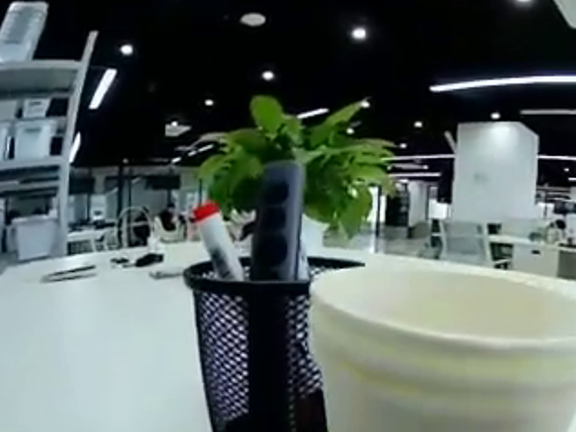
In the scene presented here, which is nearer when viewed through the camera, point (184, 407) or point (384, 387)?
point (384, 387)

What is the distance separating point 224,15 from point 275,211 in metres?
3.799

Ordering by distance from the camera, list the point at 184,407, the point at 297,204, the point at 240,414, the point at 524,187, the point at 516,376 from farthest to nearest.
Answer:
the point at 524,187
the point at 184,407
the point at 297,204
the point at 240,414
the point at 516,376

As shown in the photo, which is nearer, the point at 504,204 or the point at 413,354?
the point at 413,354

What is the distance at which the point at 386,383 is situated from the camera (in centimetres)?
5.9

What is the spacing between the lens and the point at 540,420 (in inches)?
1.98

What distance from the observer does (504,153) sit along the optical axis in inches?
173.03

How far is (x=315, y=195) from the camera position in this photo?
2.145 ft

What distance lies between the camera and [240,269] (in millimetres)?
202

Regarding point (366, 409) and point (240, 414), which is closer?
point (366, 409)

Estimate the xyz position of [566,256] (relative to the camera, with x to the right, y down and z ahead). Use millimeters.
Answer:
(2126, 240, 2406)

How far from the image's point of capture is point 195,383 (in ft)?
0.892

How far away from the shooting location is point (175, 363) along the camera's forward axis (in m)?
0.312

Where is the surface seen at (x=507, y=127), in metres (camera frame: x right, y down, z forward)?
(2.758, -1.305, 4.423)

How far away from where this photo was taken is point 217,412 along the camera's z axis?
16.3 centimetres

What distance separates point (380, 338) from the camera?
6.0cm

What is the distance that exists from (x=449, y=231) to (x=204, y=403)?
3300 mm

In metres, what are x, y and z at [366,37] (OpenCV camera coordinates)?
(0.624, -1.840, 3.578)

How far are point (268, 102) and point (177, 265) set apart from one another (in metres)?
0.478

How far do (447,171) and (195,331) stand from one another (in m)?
5.072

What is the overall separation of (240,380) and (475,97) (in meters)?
5.333

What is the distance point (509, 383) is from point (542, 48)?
3.979m

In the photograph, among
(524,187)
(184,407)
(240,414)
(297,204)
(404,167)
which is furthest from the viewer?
(404,167)
